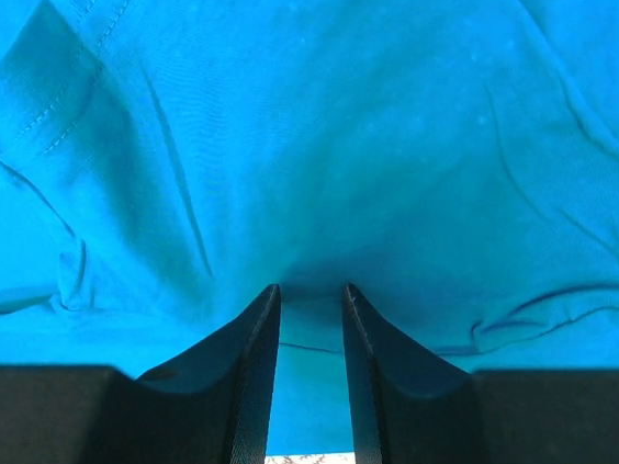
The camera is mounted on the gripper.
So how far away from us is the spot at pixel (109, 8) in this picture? About 126 mm.
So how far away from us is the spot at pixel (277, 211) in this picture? About 143 mm.
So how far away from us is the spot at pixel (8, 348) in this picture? About 202 mm.
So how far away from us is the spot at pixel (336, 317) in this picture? About 157 mm.
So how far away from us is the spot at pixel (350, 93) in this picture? About 123 mm.
